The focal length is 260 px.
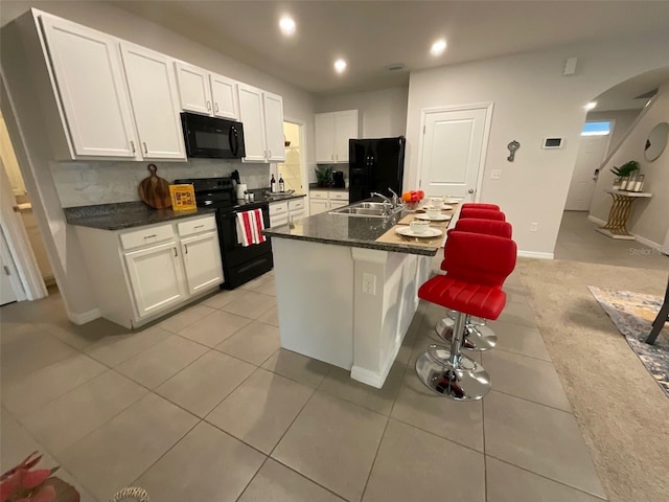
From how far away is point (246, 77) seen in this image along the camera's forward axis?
3.68m

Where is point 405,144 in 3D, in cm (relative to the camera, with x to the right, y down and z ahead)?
(114, -172, 429)

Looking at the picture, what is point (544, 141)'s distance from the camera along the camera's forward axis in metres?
3.55

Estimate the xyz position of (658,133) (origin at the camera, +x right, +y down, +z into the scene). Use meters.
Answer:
(5.47, -1.99, 4.47)

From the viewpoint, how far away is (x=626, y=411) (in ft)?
4.79

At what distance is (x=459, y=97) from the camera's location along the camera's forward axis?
149 inches

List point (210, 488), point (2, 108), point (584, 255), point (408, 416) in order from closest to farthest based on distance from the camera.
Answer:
point (210, 488) < point (408, 416) < point (2, 108) < point (584, 255)

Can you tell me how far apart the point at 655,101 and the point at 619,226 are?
7.07ft

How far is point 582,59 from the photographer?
318cm

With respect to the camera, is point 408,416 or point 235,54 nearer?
point 408,416

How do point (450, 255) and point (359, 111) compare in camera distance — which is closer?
point (450, 255)

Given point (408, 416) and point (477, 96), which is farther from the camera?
point (477, 96)

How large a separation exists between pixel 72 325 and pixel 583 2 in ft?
17.6

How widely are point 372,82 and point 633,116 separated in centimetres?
710

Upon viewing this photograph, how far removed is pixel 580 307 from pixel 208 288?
368cm

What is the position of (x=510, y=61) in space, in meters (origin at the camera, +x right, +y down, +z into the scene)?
(2.30, -2.48, 3.45)

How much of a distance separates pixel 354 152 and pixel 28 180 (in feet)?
12.7

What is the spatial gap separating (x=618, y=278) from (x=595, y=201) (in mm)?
4712

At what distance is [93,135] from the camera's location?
6.64 ft

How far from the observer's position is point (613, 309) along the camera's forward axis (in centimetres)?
246

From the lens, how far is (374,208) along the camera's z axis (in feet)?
8.43

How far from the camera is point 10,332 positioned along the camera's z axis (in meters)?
2.26

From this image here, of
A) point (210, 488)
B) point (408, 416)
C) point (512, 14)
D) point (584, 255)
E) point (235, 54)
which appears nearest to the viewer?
point (210, 488)
